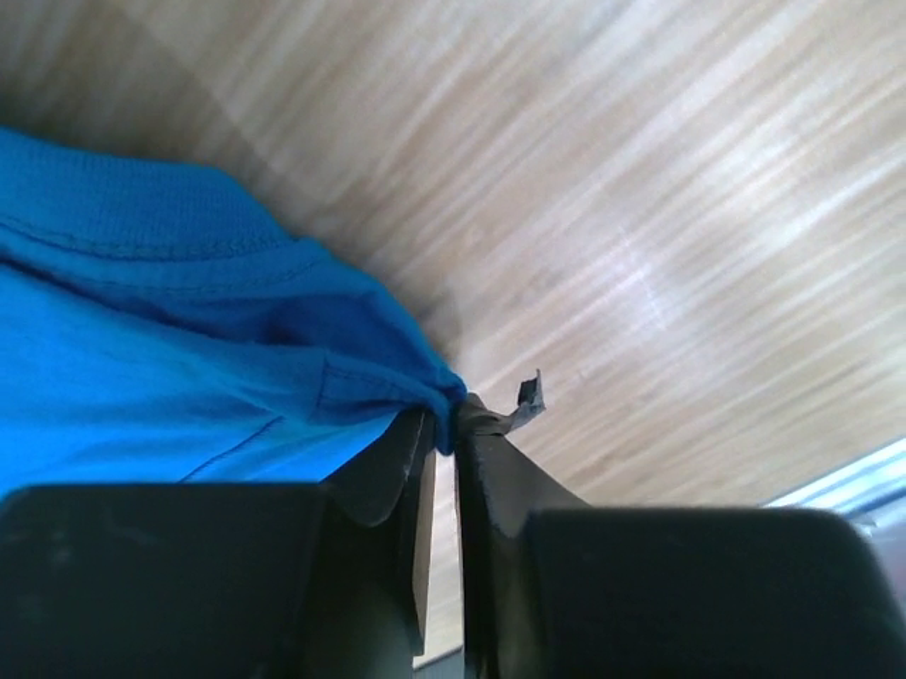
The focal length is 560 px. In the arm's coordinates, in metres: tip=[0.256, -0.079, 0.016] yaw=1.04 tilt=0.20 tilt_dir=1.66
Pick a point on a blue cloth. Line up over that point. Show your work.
Blue cloth: at (187, 343)
Going straight down, the gripper lands at: (444, 405)
Offset right in the picture ≈ -0.056 m
Offset up in the picture ≈ 0.033 m
Picture right, in the arm's axes = (cos(yaw), sin(yaw)) = (cos(1.04), sin(1.04)) = (0.506, 0.862)
Picture up, in the arm's axes = (-sin(yaw), cos(yaw)) = (-0.862, 0.506)
Move = offset right × picture right + offset up × picture up = -0.056 × (0.506, 0.862) + 0.033 × (-0.862, 0.506) = (-0.057, -0.032) m
Goal = tip + move = (0.256, -0.079) + (-0.057, -0.032) = (0.199, -0.111) m
Distance to move = √((-0.057)² + (-0.032)²) = 0.065 m
Lined up before the move (within 0.02 m)? 0.065 ≥ 0.02, so no
